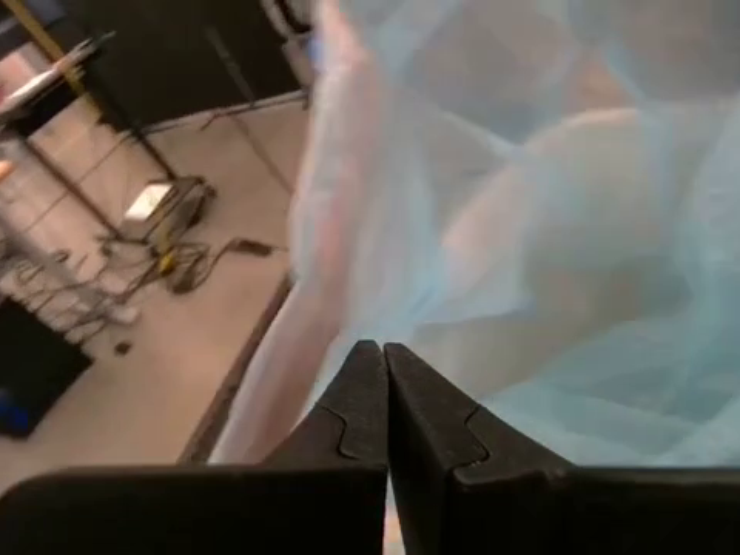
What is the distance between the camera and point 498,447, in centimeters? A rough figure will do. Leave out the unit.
6
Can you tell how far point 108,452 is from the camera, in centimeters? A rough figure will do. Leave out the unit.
181
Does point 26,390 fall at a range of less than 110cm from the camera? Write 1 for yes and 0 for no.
0
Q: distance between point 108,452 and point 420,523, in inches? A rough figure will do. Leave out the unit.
82
